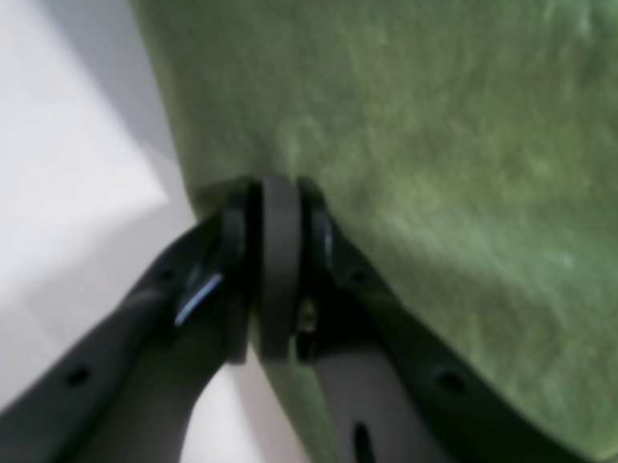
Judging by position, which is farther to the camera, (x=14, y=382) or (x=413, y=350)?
(x=14, y=382)

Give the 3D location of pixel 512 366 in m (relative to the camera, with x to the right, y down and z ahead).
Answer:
(0.063, 0.042, 0.141)

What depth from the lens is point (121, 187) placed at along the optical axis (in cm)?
11.7

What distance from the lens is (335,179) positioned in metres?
0.126

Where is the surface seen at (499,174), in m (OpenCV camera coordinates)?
(0.058, -0.017, 0.140)

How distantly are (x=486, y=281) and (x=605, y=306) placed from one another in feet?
0.133

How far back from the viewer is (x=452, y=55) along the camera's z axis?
0.130m

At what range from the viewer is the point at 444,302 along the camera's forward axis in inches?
5.34

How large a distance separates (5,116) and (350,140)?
96mm

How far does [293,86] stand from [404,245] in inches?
2.21

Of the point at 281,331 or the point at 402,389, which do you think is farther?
the point at 281,331

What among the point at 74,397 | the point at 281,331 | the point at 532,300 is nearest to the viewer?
the point at 74,397

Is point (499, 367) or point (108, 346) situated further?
point (499, 367)

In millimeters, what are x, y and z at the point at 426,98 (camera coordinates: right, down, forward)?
(33, -38, 130)

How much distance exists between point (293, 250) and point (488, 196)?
0.243ft

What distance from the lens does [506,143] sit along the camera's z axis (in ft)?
0.456

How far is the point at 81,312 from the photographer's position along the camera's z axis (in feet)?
0.386

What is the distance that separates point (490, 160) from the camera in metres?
0.138

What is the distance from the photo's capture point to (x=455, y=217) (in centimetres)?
13.6

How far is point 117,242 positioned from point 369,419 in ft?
0.270

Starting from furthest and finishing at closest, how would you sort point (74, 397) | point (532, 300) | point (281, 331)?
point (532, 300) > point (281, 331) > point (74, 397)

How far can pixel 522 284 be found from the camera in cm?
13.8

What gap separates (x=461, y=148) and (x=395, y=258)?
0.126 ft
